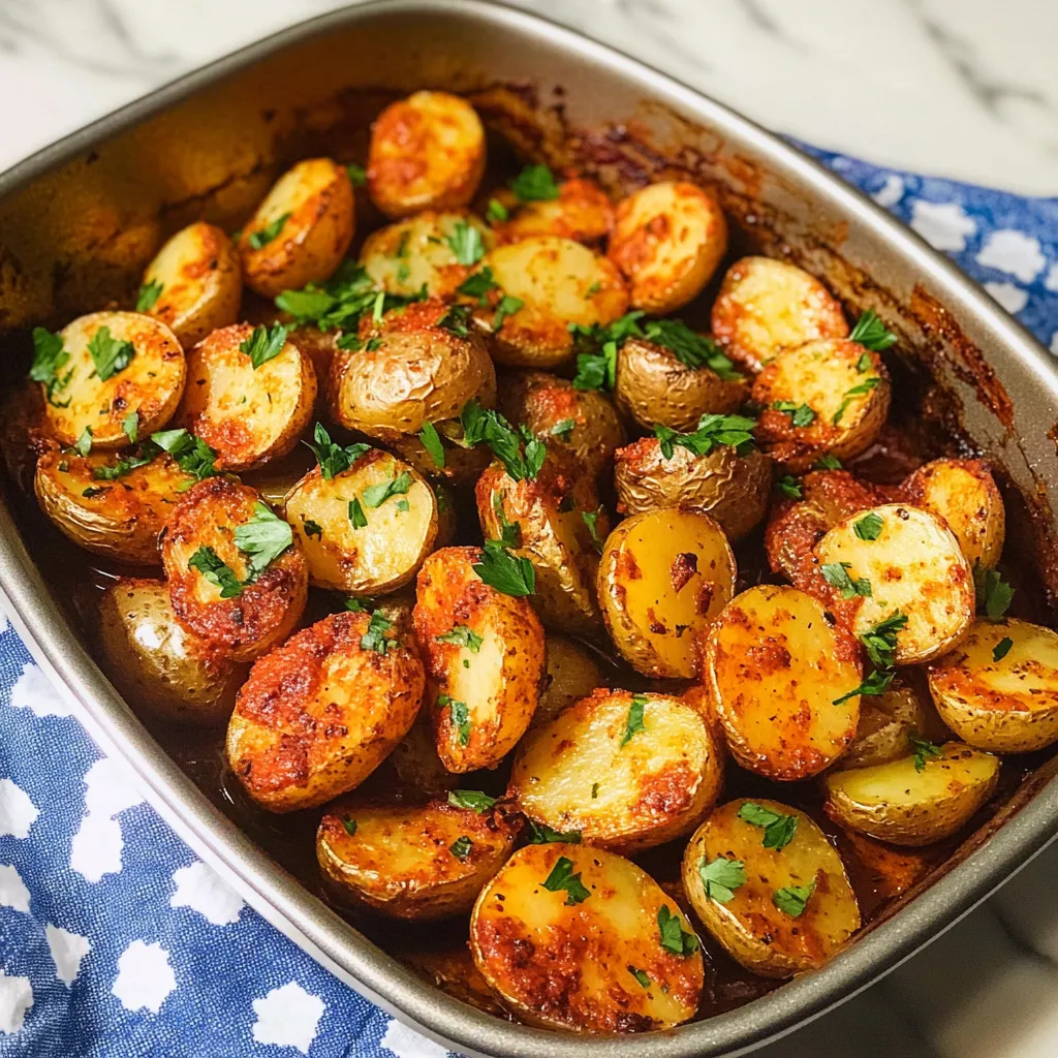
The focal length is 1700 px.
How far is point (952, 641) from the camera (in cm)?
38.5
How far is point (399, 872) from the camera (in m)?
0.356
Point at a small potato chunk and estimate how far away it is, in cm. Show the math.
Location: (586, 943)
Edges: (480, 895), (698, 997)
Apparent size = √((698 − 480)² + (997 − 895)²) = 241 px
Actual size ≈ 5.0 cm
Depth = focal length × actual size / apparent size = 1700 × 5.0 / 241 = 35.3 cm
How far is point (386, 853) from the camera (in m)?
0.360
